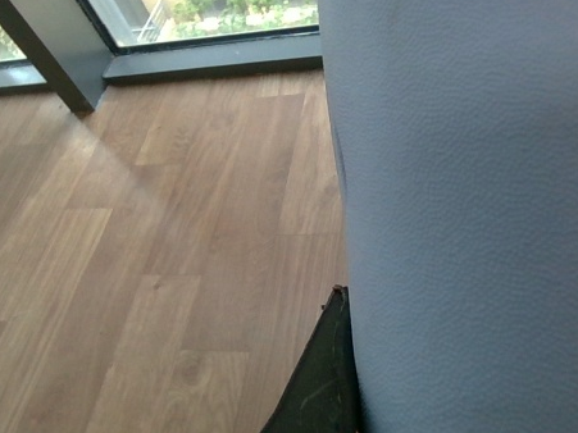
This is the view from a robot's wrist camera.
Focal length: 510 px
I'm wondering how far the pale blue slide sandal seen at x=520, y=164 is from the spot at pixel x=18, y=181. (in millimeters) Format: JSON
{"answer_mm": 1133}
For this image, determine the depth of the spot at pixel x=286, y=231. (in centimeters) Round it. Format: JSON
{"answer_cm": 80}
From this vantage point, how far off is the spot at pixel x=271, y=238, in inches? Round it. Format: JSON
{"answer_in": 32}
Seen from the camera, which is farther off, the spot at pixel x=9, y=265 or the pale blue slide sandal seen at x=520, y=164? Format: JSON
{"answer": "spot at pixel x=9, y=265"}
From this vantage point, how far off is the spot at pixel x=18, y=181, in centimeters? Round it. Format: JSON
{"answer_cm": 104}
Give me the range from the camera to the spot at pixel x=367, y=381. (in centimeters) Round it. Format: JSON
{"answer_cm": 8}
